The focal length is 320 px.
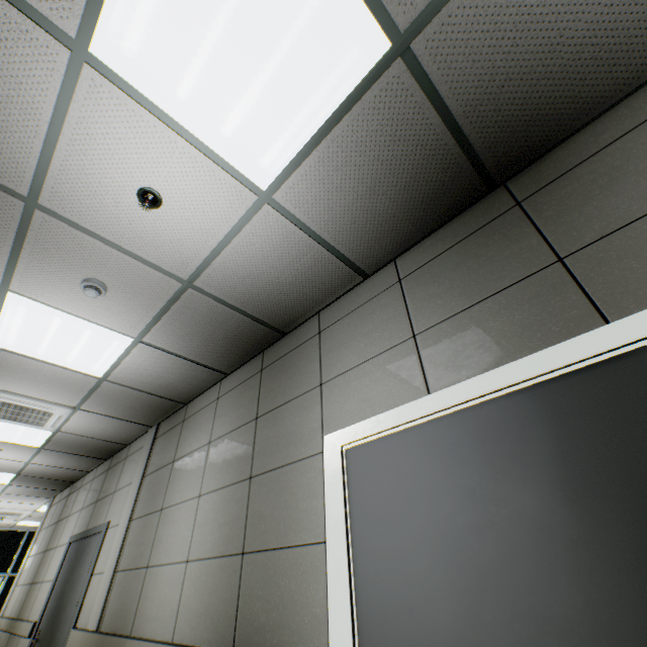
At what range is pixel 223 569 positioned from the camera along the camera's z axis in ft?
7.59

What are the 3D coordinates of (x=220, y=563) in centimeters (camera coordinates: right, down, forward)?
(-75, 175, 236)

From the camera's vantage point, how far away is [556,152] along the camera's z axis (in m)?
1.80

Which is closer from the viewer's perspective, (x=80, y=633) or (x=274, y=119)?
(x=274, y=119)

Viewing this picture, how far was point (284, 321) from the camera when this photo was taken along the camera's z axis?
115 inches

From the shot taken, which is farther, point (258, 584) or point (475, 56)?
point (258, 584)

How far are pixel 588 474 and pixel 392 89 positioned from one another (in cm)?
182

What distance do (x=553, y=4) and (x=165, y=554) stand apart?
14.9 feet

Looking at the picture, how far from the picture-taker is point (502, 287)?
1.69m

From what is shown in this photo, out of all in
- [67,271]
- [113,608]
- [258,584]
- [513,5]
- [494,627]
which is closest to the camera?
[494,627]

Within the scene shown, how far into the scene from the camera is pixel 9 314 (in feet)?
8.98

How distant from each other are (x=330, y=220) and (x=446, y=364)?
115 centimetres

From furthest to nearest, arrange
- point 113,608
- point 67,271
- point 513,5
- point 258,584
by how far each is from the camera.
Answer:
point 113,608
point 67,271
point 258,584
point 513,5

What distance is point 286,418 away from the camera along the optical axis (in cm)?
254

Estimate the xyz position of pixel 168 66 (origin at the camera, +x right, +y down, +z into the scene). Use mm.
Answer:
(-707, -1172, 1474)

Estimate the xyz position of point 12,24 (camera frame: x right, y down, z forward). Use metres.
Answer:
(-1.30, -1.25, 1.35)

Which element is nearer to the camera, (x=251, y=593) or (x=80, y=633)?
(x=251, y=593)

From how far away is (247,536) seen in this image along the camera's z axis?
229 centimetres

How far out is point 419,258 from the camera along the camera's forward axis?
2.24 meters

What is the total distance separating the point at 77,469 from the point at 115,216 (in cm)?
637

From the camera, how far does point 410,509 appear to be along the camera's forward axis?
152 centimetres

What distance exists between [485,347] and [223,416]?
2.64 m

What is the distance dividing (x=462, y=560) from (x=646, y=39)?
2.40 m
